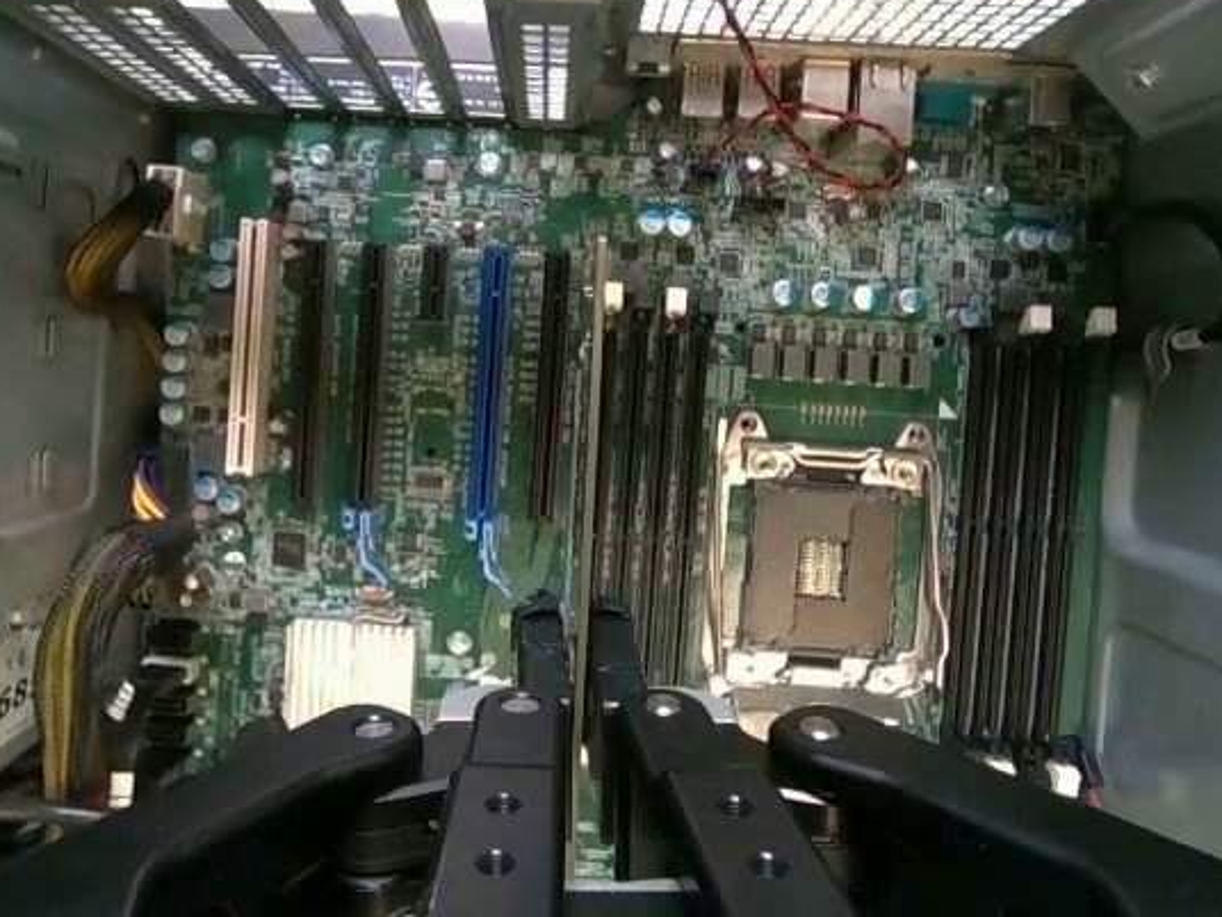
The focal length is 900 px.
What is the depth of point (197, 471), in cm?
30.9
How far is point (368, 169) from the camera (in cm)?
31.0
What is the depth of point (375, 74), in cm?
26.0
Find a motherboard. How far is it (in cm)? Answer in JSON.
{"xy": [434, 325], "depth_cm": 30.9}
